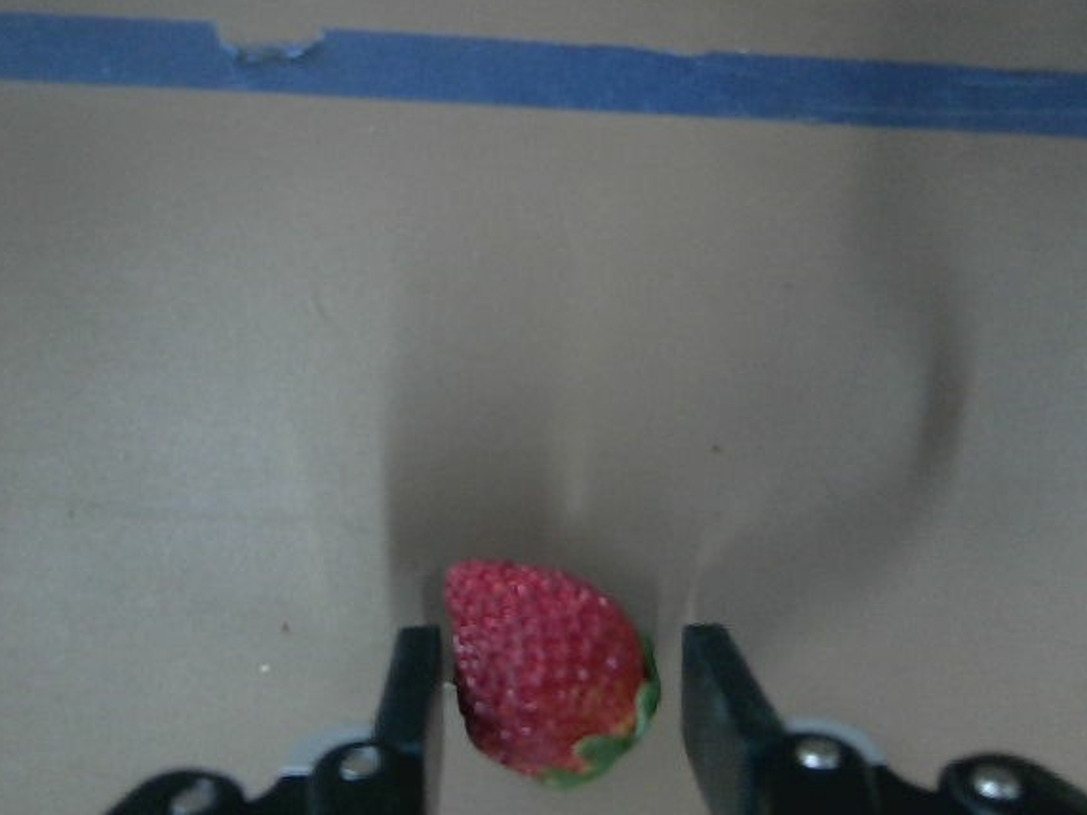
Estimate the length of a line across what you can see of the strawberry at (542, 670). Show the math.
Physical size ≈ 3.2 cm
Opposite edges: (455, 681), (652, 657)
Size in pixels = sqrt((652 - 455)^2 + (681 - 657)^2) = 198 px
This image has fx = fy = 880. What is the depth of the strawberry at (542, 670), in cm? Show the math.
Depth = focal length * physical size / size in pixels = 880 * 3.2 / 198 = 14.2 cm
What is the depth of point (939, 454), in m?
0.154
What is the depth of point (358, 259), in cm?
14.3
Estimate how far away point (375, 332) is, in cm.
14.5
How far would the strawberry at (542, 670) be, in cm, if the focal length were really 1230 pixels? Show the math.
Depth = focal length * physical size / size in pixels = 1230 * 3.2 / 198 = 19.9 cm
